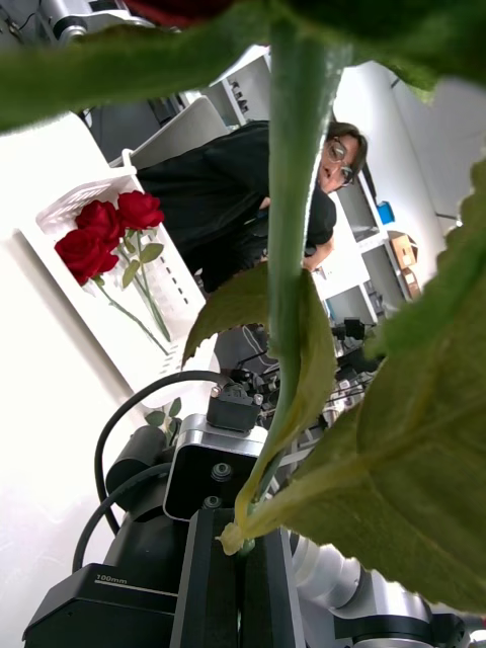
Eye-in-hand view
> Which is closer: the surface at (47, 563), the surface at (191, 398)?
Looking at the surface at (47, 563) and the surface at (191, 398), the camera sits closer to the surface at (47, 563).
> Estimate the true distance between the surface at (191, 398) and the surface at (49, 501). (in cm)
The real-world distance between the surface at (191, 398) and the surface at (49, 501) is approximately 43.6 cm.
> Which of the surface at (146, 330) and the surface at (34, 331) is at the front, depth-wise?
Depth-wise, of the surface at (146, 330) and the surface at (34, 331), the nearer is the surface at (34, 331).
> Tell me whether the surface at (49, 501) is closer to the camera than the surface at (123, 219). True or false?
true
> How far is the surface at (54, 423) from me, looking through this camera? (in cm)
The distance from the camera to the surface at (54, 423) is 48.4 cm.
